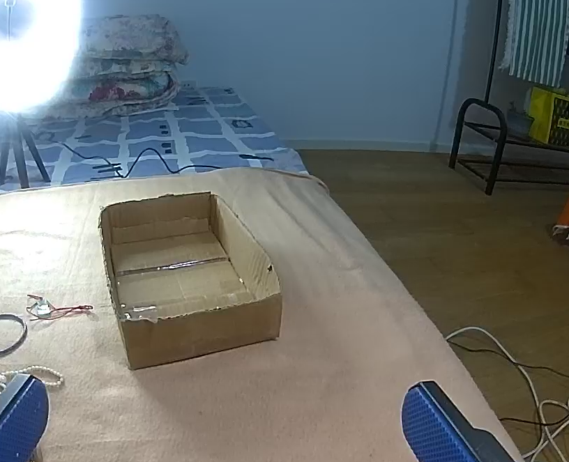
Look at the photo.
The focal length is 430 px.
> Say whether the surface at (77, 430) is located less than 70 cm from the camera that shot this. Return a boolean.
True
